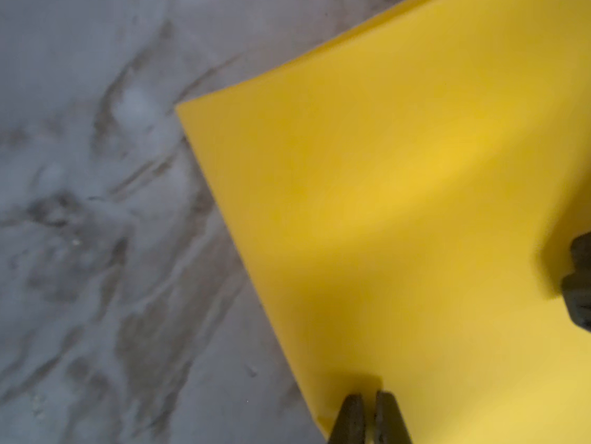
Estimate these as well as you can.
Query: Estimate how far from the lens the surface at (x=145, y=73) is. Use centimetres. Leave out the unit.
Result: 9.0
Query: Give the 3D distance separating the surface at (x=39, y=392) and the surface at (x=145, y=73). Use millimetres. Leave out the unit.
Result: 76
